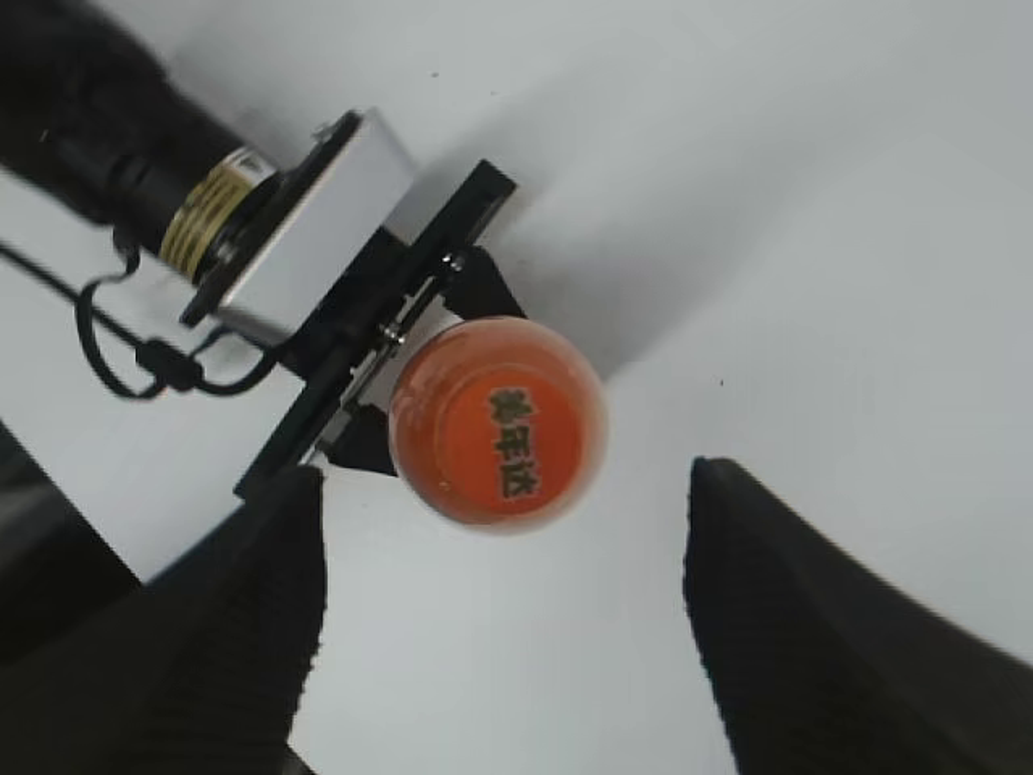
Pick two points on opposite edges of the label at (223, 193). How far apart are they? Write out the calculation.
True size ~ 5.1 cm
Endpoints: (170, 263), (255, 153)
Apparent size = sqrt((255 - 170)**2 + (263 - 153)**2) = 139 px
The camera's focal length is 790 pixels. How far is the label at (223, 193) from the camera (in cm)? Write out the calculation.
Depth = focal length * true size / apparent size = 790 * 5.1 / 139 = 29.0 cm
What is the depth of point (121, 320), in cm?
37.8
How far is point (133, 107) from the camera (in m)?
0.28
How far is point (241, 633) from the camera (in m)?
0.09
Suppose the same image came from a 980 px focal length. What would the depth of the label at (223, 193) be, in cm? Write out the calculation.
Depth = focal length * true size / apparent size = 980 * 5.1 / 139 = 36.0 cm
